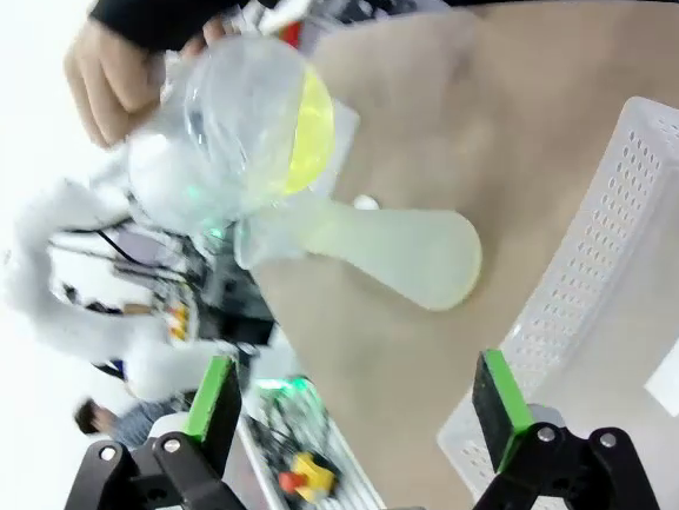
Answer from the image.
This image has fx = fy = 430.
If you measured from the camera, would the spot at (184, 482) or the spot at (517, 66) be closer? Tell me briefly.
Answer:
The spot at (184, 482) is the nearer one.
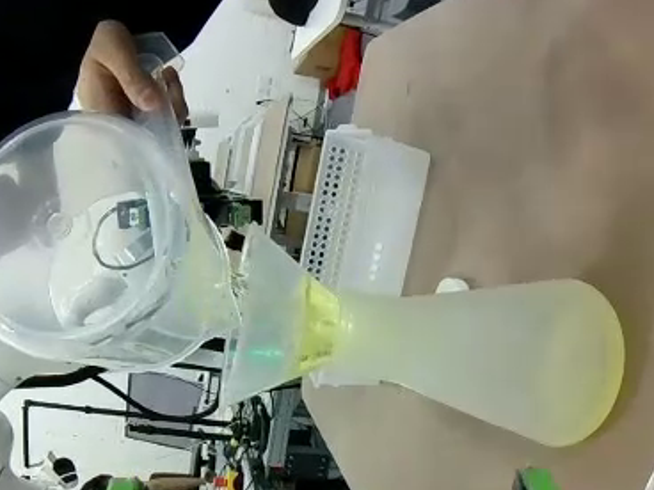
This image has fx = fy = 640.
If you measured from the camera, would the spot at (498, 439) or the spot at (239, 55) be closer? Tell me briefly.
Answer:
The spot at (498, 439) is the nearer one.
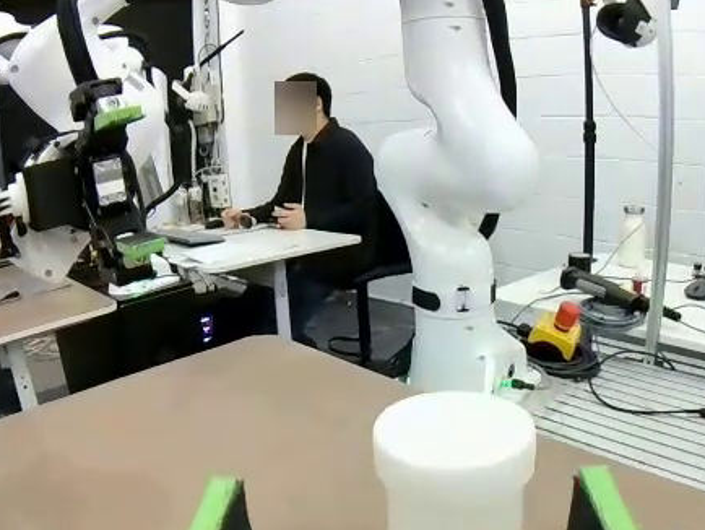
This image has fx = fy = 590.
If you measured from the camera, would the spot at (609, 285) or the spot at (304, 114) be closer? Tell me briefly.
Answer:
The spot at (609, 285) is the nearer one.
